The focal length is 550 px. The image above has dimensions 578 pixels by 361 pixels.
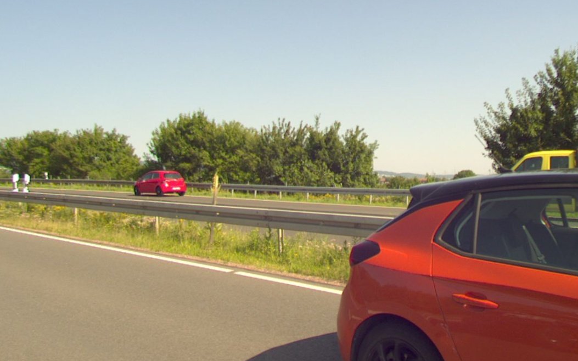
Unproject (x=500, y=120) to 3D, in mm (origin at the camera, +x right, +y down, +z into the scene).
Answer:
(10113, -2749, 25335)

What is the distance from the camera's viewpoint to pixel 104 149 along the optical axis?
54.9m

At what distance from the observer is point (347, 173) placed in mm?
33428

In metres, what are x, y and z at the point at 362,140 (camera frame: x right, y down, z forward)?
(4.85, -2.54, 35.55)

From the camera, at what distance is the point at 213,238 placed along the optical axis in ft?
35.5

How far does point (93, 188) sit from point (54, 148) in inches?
605

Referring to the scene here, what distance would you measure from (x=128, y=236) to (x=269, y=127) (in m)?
25.1

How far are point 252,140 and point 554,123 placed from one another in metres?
19.8

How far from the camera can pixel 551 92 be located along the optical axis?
23.5m

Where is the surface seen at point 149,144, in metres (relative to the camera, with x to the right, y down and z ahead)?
(-11.43, -2.95, 46.09)

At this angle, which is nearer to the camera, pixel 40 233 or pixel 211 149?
pixel 40 233

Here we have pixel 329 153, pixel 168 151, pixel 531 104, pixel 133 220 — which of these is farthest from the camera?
pixel 168 151

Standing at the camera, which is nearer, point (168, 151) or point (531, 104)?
point (531, 104)

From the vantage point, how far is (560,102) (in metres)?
22.7

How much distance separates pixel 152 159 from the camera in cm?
4490

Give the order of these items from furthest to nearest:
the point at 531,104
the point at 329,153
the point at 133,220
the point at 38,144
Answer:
the point at 38,144
the point at 329,153
the point at 531,104
the point at 133,220

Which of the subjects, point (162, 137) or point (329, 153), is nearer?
point (329, 153)

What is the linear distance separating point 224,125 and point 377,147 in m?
11.7

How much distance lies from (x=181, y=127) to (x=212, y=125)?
2.29m

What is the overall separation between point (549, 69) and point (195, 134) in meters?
25.6

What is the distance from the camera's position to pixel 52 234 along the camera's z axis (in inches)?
541

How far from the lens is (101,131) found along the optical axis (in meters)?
56.0

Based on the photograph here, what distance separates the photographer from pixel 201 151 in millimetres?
41375
